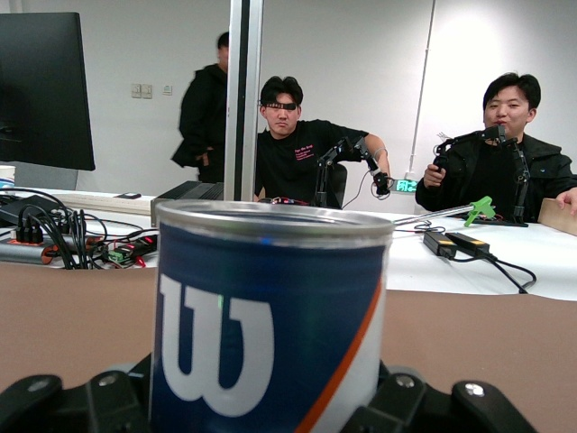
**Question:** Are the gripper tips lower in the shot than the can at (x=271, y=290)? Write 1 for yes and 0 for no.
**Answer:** 1

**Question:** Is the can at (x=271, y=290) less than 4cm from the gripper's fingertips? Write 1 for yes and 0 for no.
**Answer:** 0

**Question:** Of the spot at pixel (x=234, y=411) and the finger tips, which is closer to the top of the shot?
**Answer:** the finger tips

